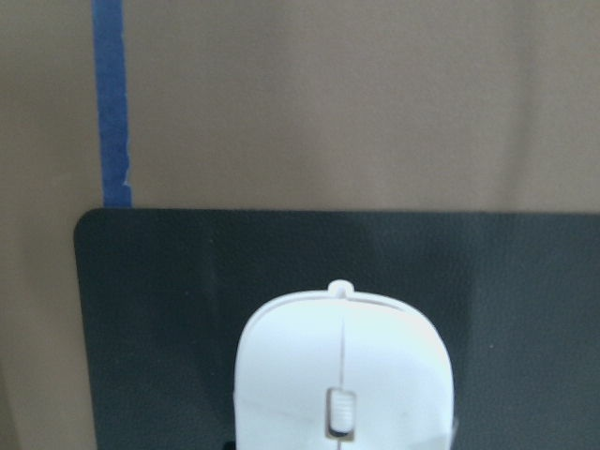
Measured from the camera, the point at 423,247 is 6 inches away.
The z-distance from the camera to the point at 368,352 is 5 inches.
In this image, the depth of the point at 78,199 is roughly 6 inches.
The actual distance between the point at 562,411 and the point at 423,247 is close to 3 inches.
